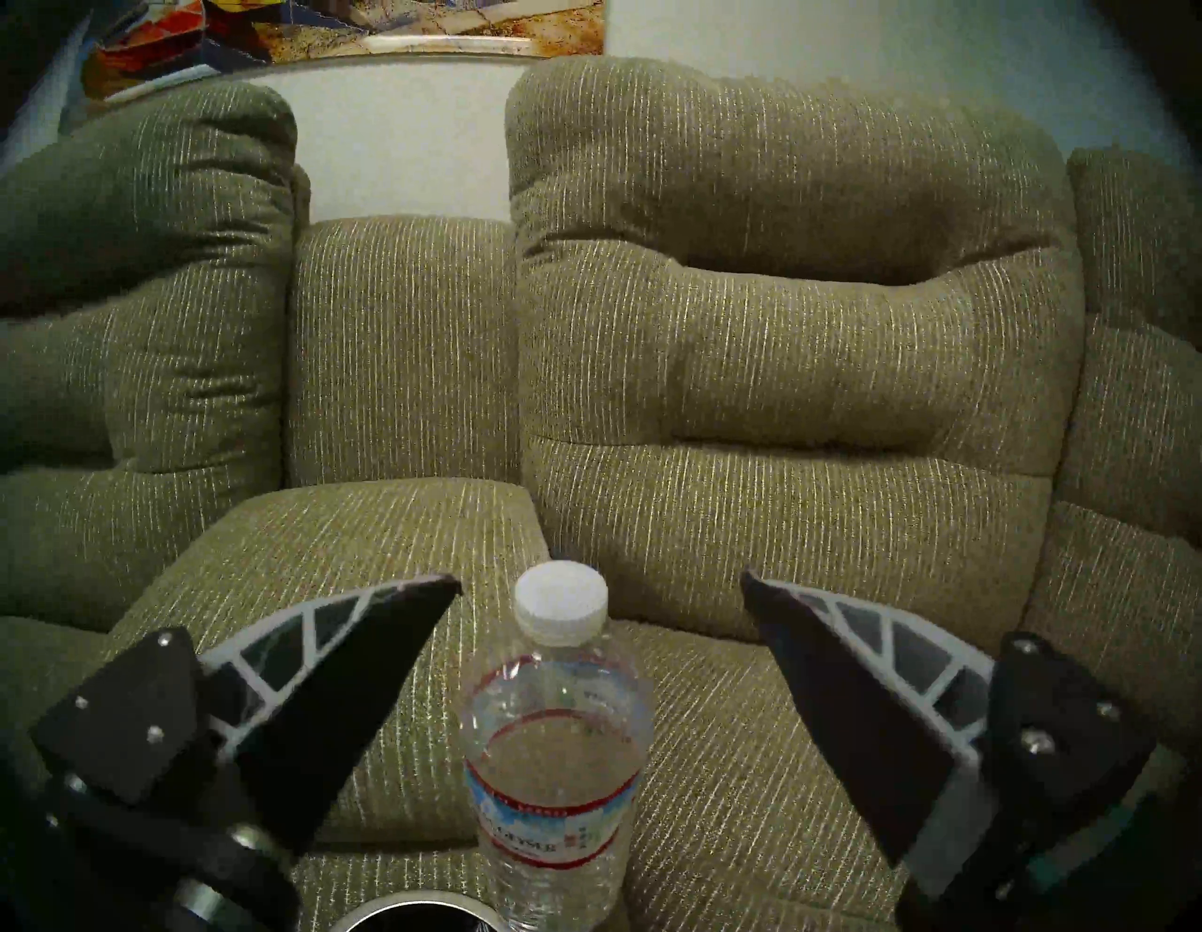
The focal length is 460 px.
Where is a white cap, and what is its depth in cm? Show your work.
Location: (561, 597)
Opposite edges: (513, 603), (607, 603)
Span in the image = 607 - 513 = 94 px
Actual span ≈ 2.6 cm
Distance = focal length × actual span / span in the image = 460 × 2.6 / 94 = 12.7 cm
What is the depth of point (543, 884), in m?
0.137
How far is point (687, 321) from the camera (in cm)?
47.1
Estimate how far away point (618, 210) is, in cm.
47.6
